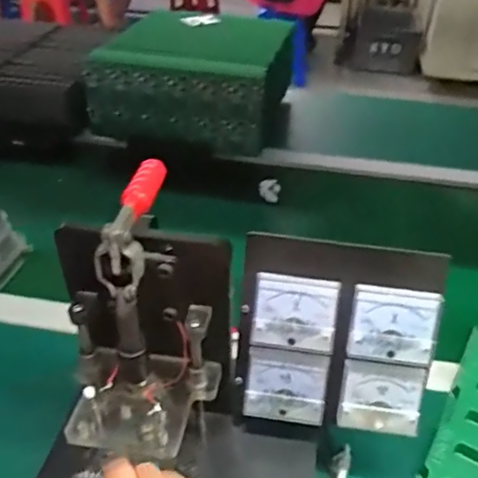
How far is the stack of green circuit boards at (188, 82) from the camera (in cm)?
99.1
